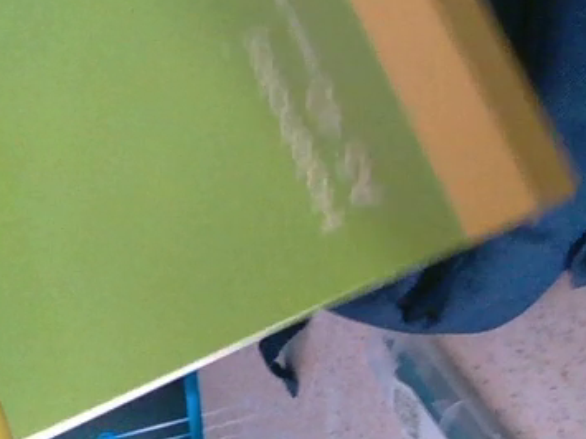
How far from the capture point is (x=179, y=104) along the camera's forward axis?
0.10 metres

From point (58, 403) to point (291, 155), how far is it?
3.30 inches

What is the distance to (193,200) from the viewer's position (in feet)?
0.34

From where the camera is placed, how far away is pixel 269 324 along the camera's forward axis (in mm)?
95

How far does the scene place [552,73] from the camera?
0.18 meters

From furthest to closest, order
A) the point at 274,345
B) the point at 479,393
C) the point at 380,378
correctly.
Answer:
the point at 274,345 > the point at 380,378 > the point at 479,393

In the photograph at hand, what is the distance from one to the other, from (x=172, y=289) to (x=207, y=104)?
3.2cm

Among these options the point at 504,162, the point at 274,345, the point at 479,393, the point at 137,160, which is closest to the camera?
the point at 504,162

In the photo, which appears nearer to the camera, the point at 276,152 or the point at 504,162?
the point at 504,162

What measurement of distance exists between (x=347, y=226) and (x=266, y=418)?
485mm

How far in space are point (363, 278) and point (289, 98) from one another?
2.6cm

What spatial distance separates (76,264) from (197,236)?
0.04 metres

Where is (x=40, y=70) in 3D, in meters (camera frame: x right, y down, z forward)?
(-0.048, -0.028, 0.123)

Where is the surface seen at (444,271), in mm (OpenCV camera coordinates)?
(53, 18, 225)

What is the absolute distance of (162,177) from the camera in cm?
10.6

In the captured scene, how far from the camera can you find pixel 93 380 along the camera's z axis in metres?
0.13

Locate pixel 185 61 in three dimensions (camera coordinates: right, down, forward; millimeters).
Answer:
(-16, -24, 99)

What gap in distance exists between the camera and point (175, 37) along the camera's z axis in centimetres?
9.9

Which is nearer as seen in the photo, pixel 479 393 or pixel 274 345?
pixel 479 393

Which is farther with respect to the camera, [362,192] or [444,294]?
[444,294]

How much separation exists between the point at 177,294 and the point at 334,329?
317mm

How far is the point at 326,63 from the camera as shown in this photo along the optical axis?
3.16 inches

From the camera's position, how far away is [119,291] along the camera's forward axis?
0.12m
